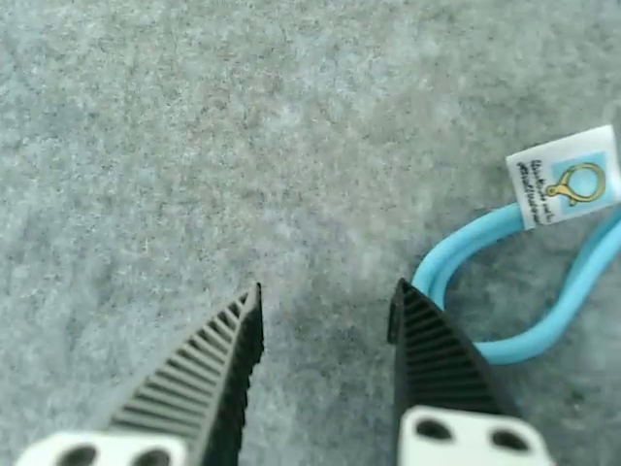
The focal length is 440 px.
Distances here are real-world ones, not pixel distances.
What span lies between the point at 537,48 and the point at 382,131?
0.061m

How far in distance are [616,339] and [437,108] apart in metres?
0.091

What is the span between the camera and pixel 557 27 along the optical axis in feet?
0.504

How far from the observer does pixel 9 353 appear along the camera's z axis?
147mm

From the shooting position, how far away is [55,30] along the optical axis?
17.2cm

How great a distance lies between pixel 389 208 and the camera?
0.145 m

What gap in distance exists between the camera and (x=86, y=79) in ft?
0.544

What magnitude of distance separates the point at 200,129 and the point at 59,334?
0.276 ft

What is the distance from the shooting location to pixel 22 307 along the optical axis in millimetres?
149

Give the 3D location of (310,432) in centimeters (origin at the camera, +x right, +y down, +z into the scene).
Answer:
(0.0, 6.0, 13.4)

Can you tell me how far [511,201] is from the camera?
0.142 m

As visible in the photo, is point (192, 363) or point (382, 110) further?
point (382, 110)

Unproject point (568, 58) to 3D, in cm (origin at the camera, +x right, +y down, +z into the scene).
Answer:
(8.9, -6.1, 15.1)

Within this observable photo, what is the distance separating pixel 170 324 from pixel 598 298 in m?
0.134

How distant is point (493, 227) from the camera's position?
134 millimetres

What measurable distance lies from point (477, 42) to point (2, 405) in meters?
0.203

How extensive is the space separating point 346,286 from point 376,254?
0.047ft

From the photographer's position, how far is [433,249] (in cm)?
13.7

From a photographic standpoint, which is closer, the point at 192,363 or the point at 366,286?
the point at 192,363

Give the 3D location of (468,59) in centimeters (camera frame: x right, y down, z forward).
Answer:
(5.5, -6.1, 15.4)
